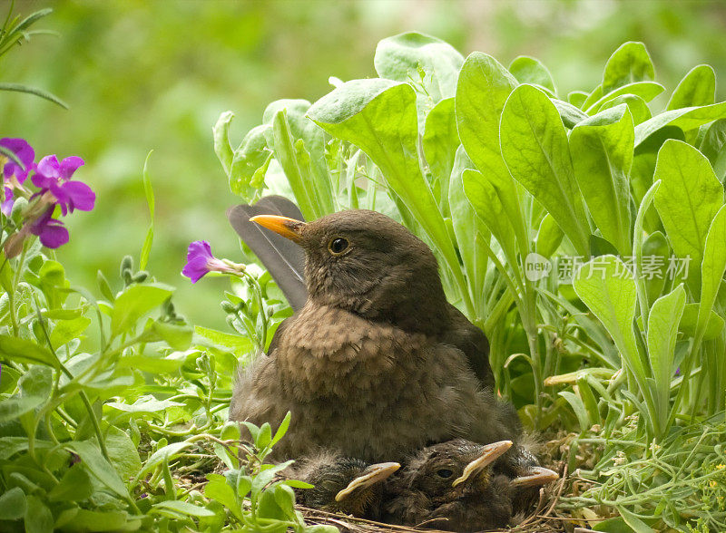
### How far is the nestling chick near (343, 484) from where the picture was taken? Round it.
The nestling chick near (343, 484) sits about 40 centimetres away.

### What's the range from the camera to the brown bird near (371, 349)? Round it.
Looks like 42 centimetres.

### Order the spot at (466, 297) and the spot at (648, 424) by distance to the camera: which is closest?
Closer: the spot at (648, 424)

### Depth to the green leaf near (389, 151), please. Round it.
Maybe 44 centimetres.

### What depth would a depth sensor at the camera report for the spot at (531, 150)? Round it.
I'd estimate 41 centimetres.

